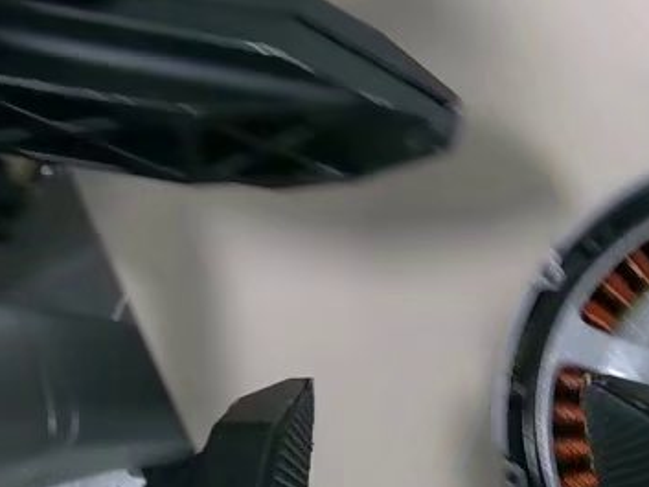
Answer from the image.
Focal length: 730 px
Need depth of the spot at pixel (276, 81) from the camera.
0.111 m.
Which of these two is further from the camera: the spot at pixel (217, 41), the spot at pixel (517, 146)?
The spot at pixel (517, 146).
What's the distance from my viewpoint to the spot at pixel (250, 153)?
0.118 m.
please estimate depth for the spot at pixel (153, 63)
0.111 m.
